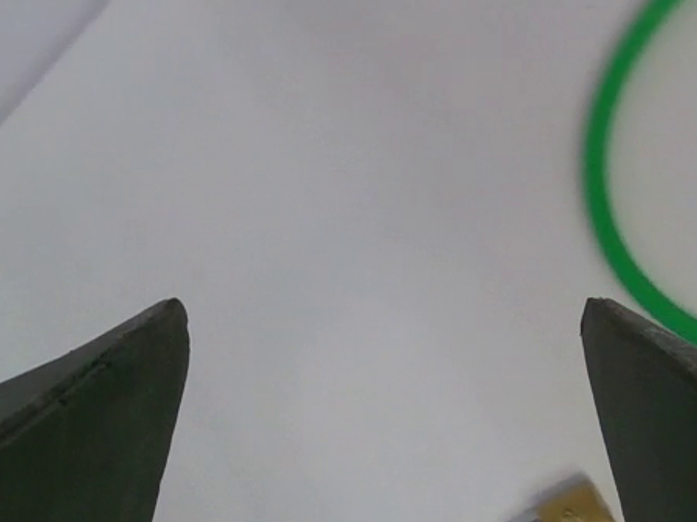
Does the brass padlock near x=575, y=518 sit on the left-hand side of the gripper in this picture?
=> No.
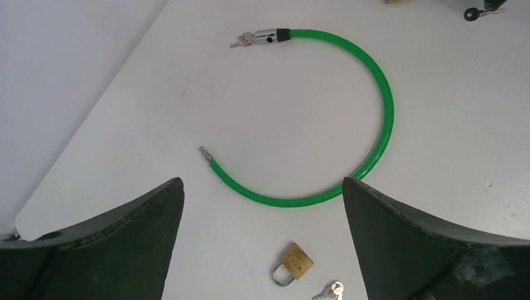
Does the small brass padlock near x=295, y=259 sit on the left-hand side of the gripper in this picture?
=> No.
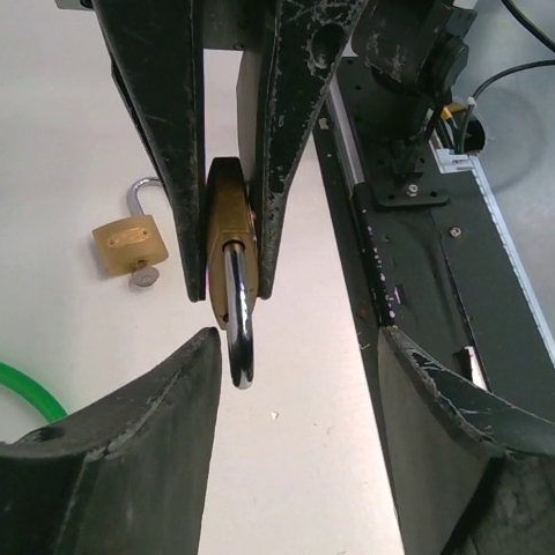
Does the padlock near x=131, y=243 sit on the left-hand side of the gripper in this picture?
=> Yes.
